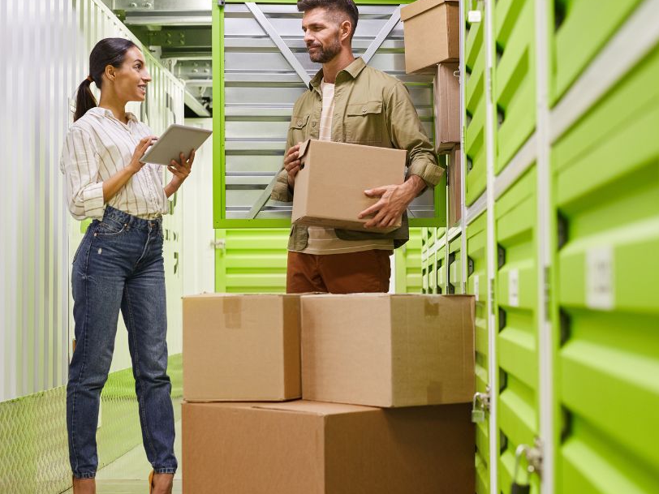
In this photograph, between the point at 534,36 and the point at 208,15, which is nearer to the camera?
the point at 534,36

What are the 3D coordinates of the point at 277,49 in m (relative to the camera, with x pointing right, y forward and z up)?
(-0.23, 3.32, 0.88)

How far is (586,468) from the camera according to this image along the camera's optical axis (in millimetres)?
933

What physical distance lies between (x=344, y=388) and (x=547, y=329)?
1.19 meters

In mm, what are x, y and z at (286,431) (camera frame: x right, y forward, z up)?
(-122, 2159, -536)

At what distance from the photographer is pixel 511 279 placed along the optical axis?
153 cm

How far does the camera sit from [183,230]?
646cm

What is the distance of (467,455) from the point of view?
231 cm

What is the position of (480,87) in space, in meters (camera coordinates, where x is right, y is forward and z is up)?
(0.43, 2.08, 0.46)

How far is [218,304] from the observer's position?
7.75ft

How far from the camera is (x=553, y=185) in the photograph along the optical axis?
1107 millimetres

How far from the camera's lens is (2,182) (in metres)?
2.88

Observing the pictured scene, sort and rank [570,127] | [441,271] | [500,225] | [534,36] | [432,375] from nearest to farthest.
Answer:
[570,127] → [534,36] → [500,225] → [432,375] → [441,271]

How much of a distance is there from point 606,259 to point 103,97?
2494 mm

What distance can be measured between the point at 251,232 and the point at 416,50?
3.09 metres

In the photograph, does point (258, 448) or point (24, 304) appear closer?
point (258, 448)

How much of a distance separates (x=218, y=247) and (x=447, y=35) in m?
3.41

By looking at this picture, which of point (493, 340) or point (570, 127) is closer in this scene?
point (570, 127)

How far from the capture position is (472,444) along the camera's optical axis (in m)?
2.32

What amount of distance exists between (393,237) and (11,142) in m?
1.52

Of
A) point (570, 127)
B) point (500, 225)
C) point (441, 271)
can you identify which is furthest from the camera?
point (441, 271)

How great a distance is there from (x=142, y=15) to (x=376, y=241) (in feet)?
8.11

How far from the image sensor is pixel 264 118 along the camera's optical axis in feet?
10.9
